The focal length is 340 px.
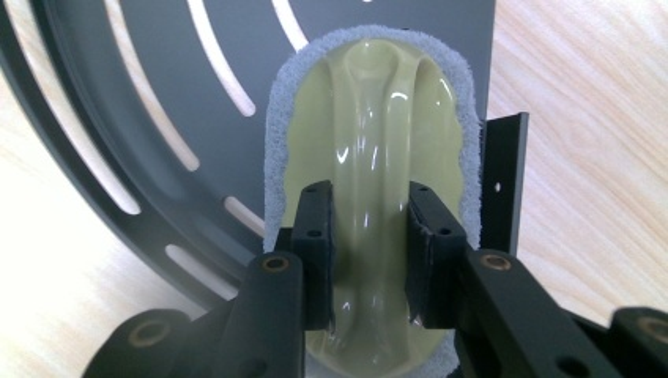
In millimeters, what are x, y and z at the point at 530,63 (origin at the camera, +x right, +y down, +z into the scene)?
(98, -62, 169)

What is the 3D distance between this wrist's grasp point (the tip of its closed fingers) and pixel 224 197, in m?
0.092

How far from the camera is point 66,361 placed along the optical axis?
191 mm

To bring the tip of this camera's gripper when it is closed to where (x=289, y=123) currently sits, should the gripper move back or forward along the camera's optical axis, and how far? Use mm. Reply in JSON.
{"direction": "forward", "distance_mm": 20}

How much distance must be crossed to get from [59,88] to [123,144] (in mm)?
42

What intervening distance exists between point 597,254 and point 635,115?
0.073 meters

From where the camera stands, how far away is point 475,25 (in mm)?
167

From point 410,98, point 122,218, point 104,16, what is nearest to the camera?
point 410,98

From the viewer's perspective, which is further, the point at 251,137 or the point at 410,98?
the point at 251,137

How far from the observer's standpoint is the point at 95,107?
17.3cm

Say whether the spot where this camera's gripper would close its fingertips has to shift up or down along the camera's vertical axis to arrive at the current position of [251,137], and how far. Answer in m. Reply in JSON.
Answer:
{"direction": "up", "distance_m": 0.032}

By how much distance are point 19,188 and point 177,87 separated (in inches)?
3.99

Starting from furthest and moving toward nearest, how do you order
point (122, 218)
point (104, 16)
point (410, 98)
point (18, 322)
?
1. point (18, 322)
2. point (104, 16)
3. point (122, 218)
4. point (410, 98)

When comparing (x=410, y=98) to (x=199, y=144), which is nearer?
(x=410, y=98)

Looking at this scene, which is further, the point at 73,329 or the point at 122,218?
the point at 73,329

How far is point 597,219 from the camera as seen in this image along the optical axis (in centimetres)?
17.8

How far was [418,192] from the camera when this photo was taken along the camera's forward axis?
9.5 centimetres

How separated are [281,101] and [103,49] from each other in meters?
0.104

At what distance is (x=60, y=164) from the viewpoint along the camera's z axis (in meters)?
0.137

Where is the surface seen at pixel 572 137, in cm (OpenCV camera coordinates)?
(12.2, -2.6, 17.3)

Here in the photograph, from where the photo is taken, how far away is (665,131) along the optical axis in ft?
0.562

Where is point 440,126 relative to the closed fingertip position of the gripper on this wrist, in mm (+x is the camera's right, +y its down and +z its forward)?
(29, -29, 9)

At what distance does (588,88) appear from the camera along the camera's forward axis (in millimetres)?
170

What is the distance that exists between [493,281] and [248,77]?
0.148 metres

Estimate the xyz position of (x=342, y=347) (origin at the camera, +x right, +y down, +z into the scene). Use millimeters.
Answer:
(2, 42, 91)

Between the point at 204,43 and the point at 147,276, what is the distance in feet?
0.413

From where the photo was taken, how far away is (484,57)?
168 millimetres
